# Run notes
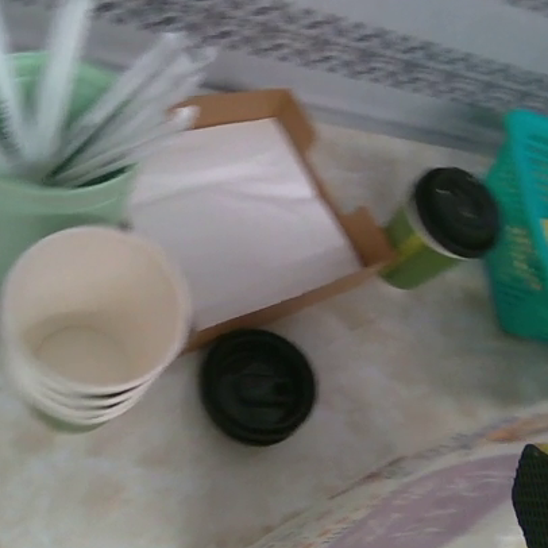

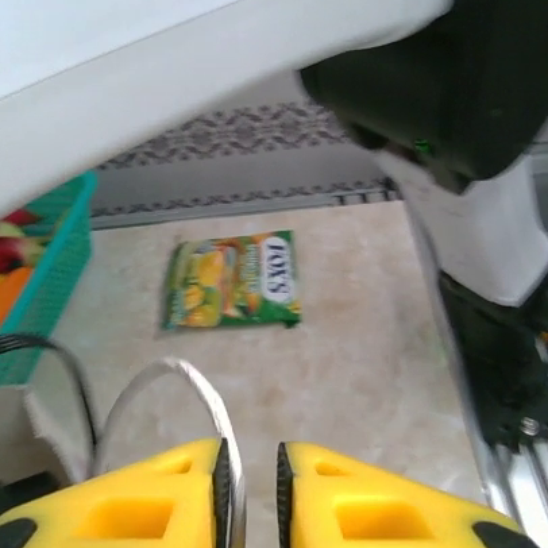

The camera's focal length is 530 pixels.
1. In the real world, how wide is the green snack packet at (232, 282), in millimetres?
146 mm
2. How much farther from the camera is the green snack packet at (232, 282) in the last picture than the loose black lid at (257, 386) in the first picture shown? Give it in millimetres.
167 mm
